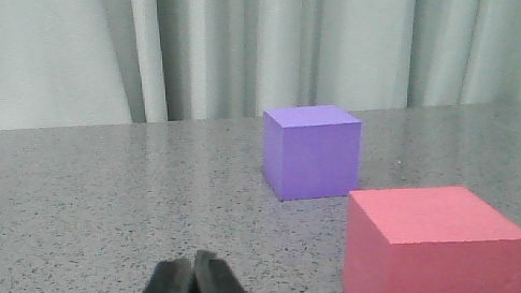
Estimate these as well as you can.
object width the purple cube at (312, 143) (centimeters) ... 7.9
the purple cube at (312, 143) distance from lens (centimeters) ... 39.7
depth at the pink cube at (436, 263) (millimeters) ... 222
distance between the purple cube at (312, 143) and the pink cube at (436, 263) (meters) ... 0.185
